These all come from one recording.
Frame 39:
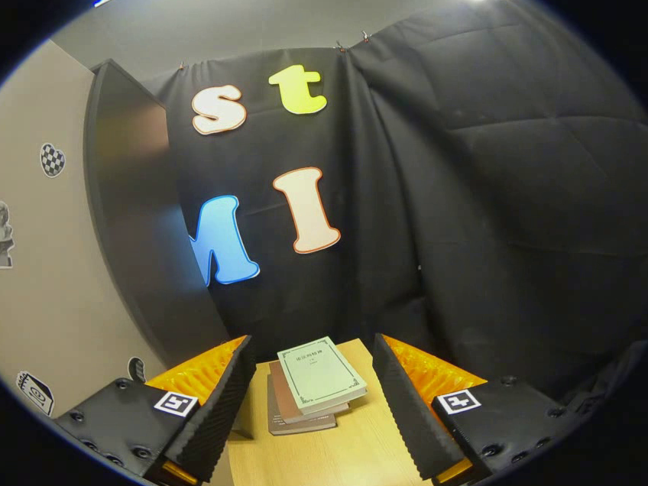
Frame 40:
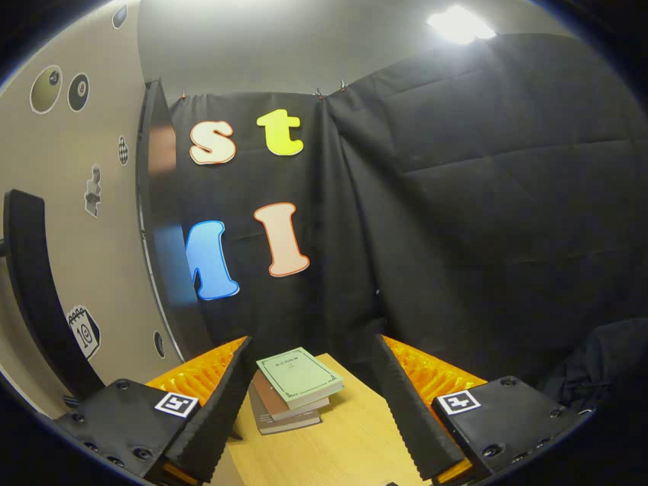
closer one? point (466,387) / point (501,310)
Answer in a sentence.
Pretty sure it's point (466,387).
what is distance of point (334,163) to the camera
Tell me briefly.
Looks like 94.7 cm.
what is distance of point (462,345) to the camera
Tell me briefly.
About 63.3 cm.
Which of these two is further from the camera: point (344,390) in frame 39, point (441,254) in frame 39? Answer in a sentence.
Point (441,254) in frame 39 sits farther back.
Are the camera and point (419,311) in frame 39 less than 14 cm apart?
No
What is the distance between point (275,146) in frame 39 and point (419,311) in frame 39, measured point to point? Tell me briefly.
Best guess: 34.3 cm.
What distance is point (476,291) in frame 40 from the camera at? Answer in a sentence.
It's roughly 60.4 cm from the lens.
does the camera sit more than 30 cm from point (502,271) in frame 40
Yes
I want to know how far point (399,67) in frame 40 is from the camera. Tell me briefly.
64.3 cm, roughly.
